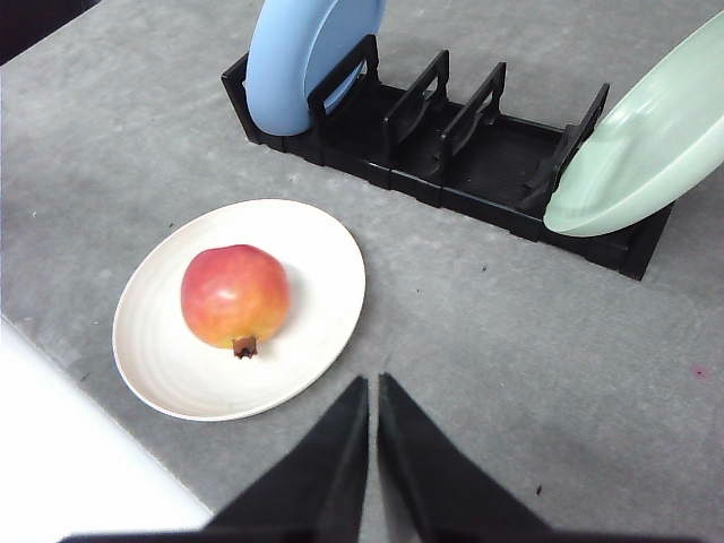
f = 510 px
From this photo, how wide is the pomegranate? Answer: 8 cm
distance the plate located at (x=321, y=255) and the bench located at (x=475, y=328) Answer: 14 cm
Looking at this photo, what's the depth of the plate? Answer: 43 cm
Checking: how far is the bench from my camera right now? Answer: 38 cm
